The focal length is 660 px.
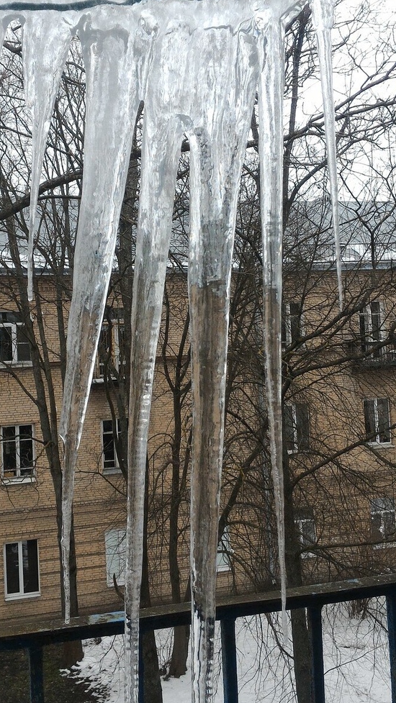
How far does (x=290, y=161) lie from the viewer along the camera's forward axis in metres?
6.69

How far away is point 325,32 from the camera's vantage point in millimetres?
1203

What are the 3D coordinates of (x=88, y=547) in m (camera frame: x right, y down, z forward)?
(-2.32, 4.12, 14.05)

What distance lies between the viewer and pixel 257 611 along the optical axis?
4.36ft

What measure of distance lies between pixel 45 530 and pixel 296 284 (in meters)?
8.85

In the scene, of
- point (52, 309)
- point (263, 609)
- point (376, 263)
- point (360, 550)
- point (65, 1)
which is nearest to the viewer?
point (65, 1)

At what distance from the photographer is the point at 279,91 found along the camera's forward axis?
1.14 m

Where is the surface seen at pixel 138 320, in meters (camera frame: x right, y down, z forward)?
(-0.10, -0.05, 1.12)

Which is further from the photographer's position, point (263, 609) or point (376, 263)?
point (376, 263)

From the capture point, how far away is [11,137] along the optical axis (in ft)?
27.1

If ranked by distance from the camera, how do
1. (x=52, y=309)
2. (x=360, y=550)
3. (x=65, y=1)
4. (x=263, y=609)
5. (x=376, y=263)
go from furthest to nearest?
(x=52, y=309)
(x=360, y=550)
(x=376, y=263)
(x=263, y=609)
(x=65, y=1)

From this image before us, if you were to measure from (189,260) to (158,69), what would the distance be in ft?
1.11

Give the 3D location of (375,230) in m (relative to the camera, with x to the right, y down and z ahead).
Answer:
(1.93, -1.32, 7.21)

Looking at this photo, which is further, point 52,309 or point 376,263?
point 52,309

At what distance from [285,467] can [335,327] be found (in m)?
1.83

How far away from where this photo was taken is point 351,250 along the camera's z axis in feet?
26.7

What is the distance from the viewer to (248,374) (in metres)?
7.83

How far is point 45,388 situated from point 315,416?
21.3ft

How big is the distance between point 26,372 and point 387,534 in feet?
25.8

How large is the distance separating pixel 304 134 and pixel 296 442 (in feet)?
13.3

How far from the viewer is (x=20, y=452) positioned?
1393cm

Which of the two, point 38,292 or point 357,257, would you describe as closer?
point 357,257

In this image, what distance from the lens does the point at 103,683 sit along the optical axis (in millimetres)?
11642
